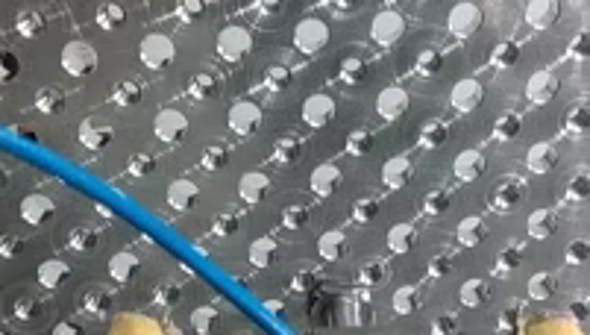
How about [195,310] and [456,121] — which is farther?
[195,310]

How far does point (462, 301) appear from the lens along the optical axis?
0.28 m

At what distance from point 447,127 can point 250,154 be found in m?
0.06

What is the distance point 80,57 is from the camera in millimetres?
250

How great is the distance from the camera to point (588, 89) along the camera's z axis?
0.26m

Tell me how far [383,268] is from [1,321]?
12.0 cm

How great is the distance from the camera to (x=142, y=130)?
257 millimetres

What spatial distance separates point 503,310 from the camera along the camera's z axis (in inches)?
11.00

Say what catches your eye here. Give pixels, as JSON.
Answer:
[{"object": "blue cable", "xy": [45, 157]}]

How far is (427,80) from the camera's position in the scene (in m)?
0.25

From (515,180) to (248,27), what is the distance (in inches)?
3.60

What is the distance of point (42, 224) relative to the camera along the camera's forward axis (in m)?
0.27

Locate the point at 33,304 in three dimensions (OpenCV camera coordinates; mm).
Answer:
(-82, 43, 279)

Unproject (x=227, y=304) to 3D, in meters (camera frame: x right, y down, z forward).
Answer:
(-0.022, 0.044, 0.280)

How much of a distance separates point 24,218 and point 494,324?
0.15 metres

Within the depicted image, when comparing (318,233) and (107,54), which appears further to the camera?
(318,233)

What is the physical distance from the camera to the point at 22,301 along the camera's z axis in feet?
0.91

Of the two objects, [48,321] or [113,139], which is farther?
[48,321]
